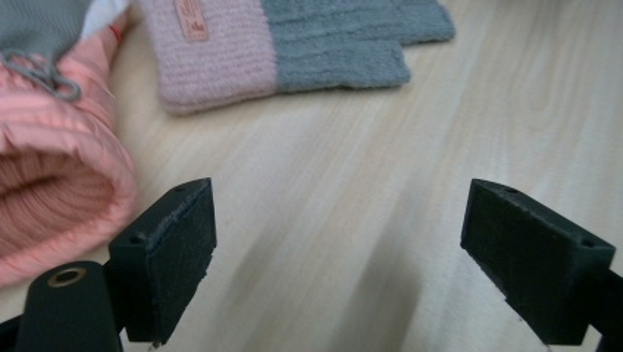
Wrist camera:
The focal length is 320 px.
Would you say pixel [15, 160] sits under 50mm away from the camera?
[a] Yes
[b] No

[b] No

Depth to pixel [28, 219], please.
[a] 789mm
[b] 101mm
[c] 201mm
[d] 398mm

[b] 101mm

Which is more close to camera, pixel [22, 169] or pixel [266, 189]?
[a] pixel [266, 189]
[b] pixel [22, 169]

[b] pixel [22, 169]

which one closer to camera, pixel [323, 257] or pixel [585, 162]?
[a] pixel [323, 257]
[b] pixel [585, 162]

[a] pixel [323, 257]

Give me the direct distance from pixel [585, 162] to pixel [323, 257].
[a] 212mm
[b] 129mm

[b] 129mm

